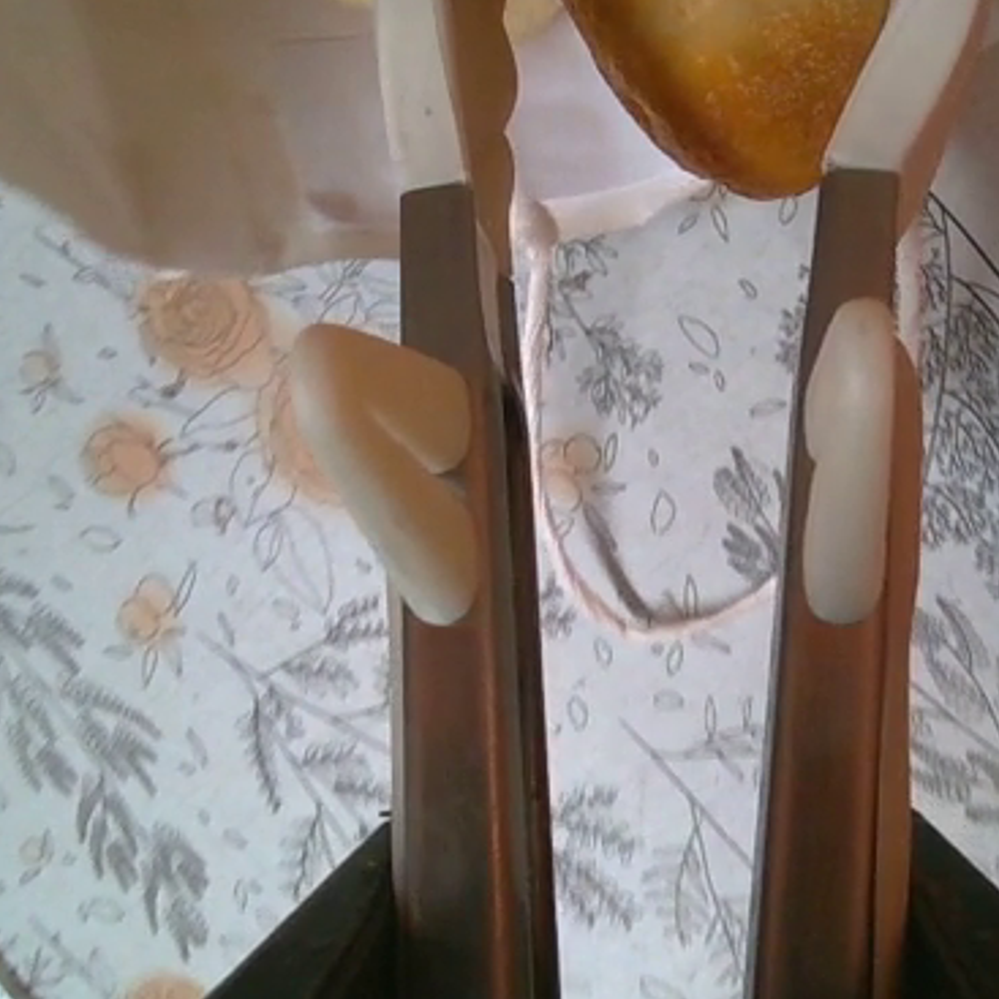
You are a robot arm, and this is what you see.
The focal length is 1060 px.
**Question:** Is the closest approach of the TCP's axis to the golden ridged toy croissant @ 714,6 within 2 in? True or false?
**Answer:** False

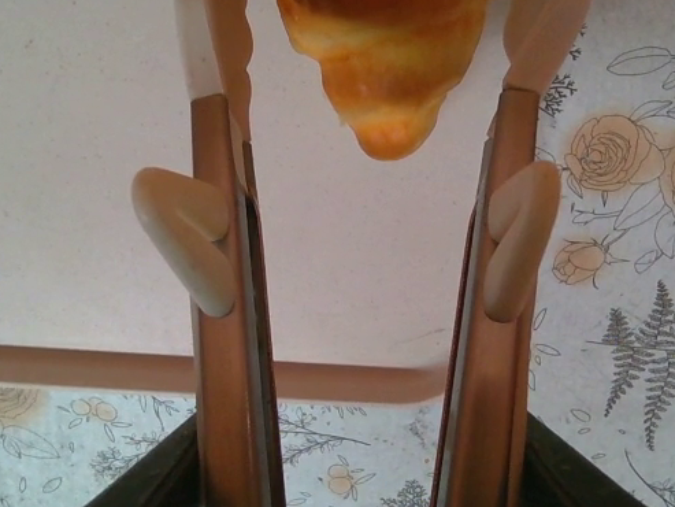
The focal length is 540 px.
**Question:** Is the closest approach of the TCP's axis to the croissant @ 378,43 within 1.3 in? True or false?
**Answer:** False

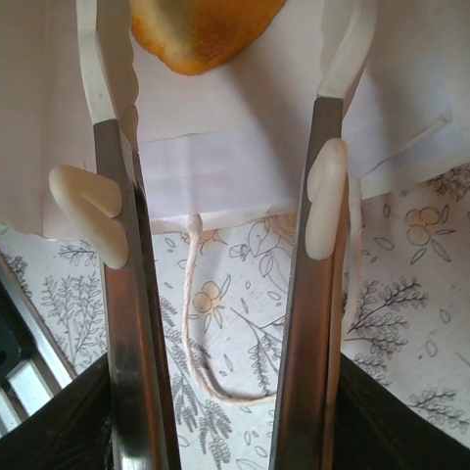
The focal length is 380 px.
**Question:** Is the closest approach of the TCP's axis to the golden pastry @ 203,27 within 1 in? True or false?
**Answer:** False

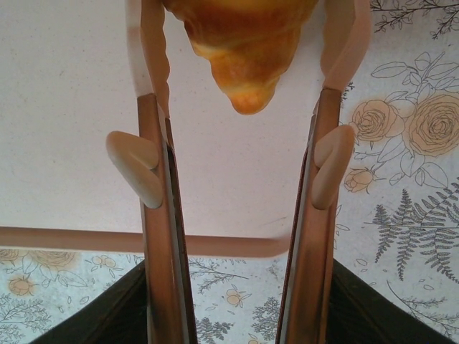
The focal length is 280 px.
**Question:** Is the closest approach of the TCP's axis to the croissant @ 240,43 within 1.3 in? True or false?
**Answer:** False

